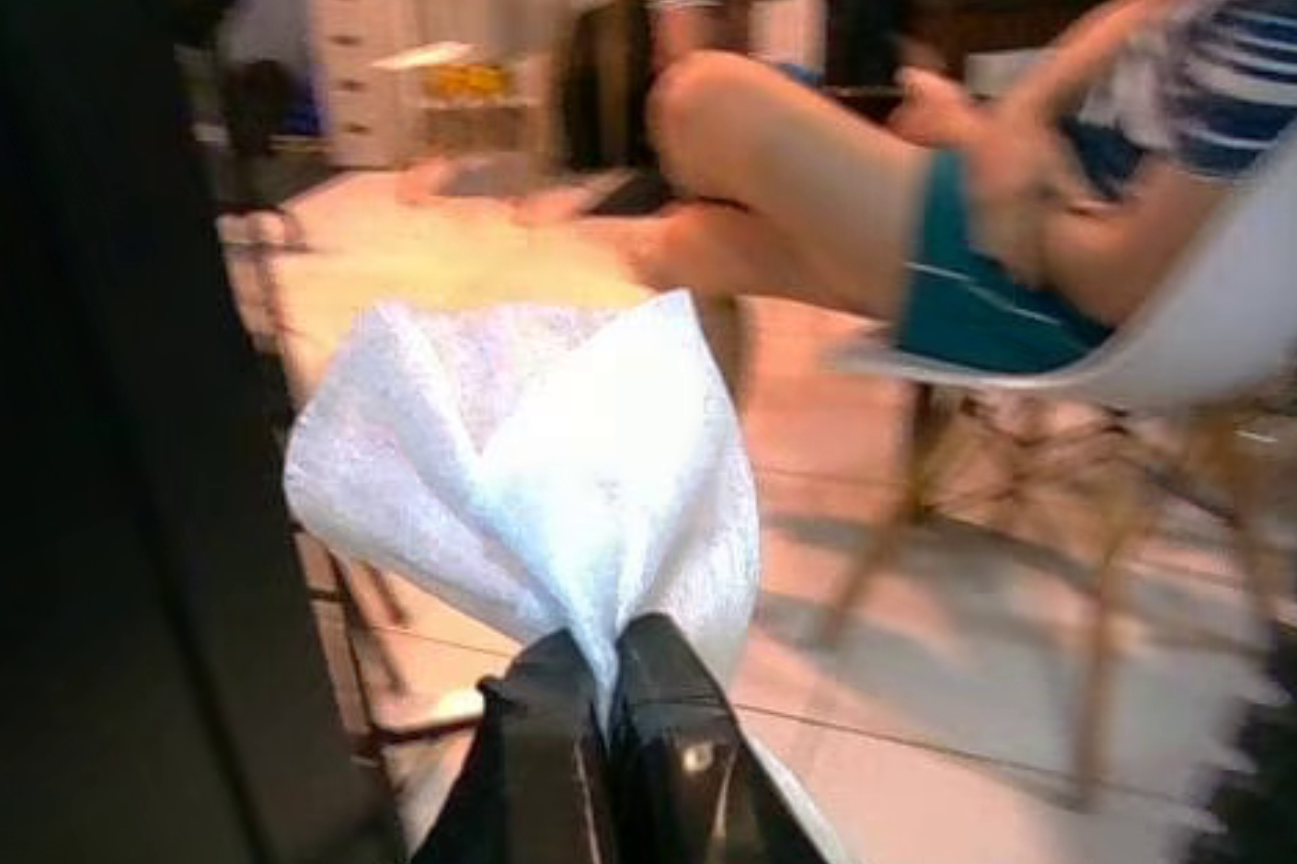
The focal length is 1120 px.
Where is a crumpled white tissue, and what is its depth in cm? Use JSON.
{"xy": [522, 481], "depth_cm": 10.8}
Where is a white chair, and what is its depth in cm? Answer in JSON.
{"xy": [1226, 305], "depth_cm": 86.5}
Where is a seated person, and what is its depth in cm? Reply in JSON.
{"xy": [895, 191], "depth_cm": 101.4}
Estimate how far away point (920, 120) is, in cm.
106.5
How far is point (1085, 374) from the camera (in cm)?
90.9
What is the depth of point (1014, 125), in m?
0.966
